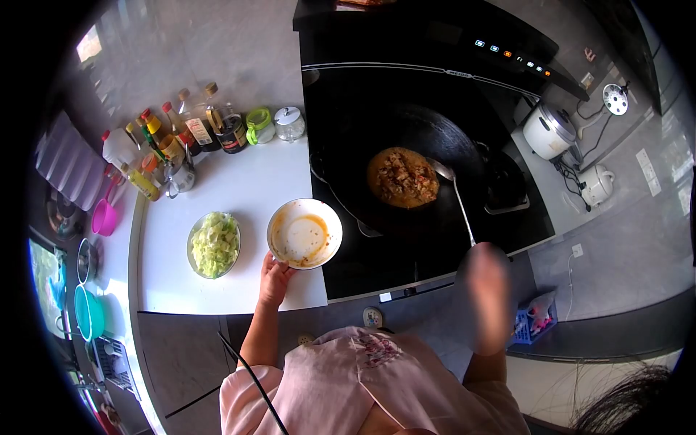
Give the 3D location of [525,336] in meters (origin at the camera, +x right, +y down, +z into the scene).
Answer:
(1.090, 0.841, 1.114)

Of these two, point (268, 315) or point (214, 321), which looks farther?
point (214, 321)

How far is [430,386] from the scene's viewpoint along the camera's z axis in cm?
21.2

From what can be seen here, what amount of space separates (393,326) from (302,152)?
3.631ft

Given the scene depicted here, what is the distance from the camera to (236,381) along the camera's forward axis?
0.825 ft

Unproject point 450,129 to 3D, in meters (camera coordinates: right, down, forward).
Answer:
(0.228, -0.246, 0.572)

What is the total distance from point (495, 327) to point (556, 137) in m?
0.883

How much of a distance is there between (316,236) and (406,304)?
94.3 centimetres

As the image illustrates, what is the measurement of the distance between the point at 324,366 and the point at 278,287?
25.7 centimetres

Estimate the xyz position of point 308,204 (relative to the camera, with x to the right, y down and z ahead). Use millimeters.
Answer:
(-161, -30, 564)

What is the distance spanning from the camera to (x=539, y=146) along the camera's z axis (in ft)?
2.598

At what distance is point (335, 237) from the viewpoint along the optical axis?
542 mm

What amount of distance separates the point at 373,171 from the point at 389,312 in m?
0.973

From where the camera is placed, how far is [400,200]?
1.835ft

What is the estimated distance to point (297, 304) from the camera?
481 mm

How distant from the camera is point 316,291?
50.4cm

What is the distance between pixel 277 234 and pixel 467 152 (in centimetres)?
54.2

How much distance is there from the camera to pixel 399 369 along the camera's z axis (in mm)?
245

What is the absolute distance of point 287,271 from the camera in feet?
1.647
